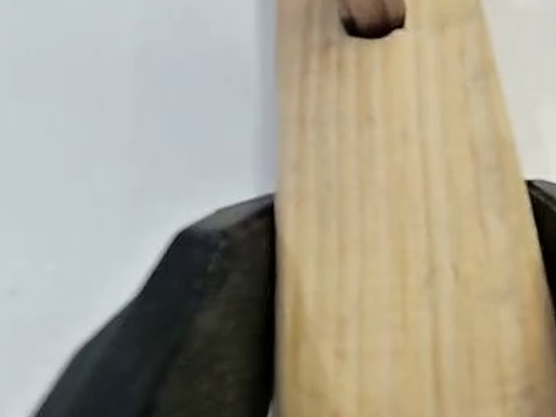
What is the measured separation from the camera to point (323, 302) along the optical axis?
0.077 meters

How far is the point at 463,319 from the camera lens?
70 mm

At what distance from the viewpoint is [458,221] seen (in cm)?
7.6

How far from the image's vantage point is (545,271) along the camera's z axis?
0.071m

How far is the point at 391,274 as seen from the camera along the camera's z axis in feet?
0.248

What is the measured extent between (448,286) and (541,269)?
0.047 ft

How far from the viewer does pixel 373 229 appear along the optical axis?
7.9 cm

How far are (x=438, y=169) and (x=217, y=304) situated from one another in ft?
0.132

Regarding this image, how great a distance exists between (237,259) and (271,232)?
11 mm

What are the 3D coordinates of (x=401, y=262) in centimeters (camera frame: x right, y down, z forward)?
(1.9, 0.8, 7.6)

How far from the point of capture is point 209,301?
2.58 inches

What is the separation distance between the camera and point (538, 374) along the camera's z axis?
65 millimetres

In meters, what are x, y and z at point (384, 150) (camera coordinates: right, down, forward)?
(0.018, -0.010, 0.084)

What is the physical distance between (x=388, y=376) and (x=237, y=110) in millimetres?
79

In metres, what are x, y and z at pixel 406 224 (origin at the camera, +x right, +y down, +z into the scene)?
(0.020, 0.003, 0.078)

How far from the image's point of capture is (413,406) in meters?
0.068

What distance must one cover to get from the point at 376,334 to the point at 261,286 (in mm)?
19
